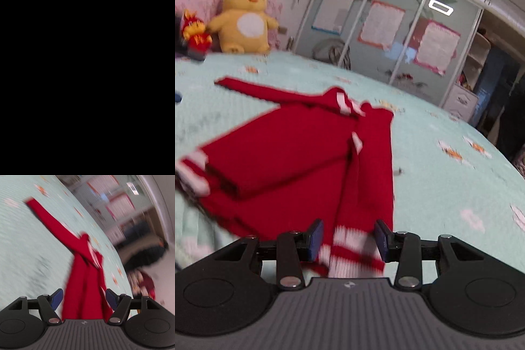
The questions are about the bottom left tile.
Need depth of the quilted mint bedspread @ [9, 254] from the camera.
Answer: Around 0.14 m
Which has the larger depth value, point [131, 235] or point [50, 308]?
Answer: Point [131, 235]
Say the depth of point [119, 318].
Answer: Around 0.06 m
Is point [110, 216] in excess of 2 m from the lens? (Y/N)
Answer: Y
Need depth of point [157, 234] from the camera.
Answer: Around 2.67 m
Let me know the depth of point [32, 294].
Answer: Around 0.15 m
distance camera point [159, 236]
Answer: Around 2.63 m
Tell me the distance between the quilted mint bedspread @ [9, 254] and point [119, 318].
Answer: Around 0.18 m
